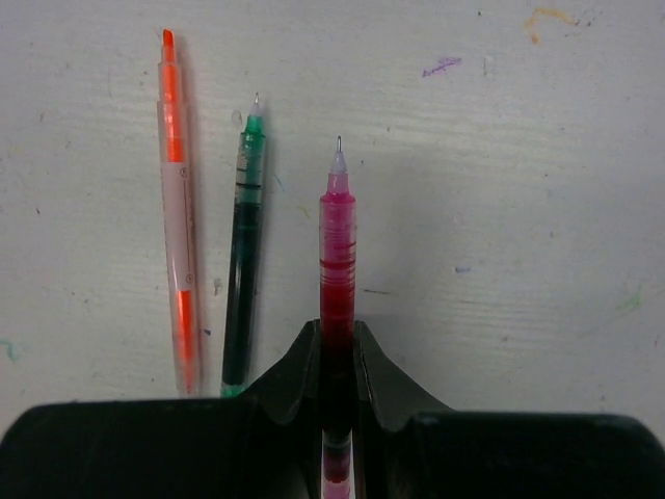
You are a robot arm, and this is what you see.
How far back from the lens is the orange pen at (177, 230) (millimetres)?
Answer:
154 mm
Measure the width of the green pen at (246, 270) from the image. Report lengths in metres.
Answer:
0.010 m
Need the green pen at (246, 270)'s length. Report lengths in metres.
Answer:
0.113 m
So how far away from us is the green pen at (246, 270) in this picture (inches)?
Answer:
6.0 in
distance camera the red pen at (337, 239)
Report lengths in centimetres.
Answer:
10.5 cm
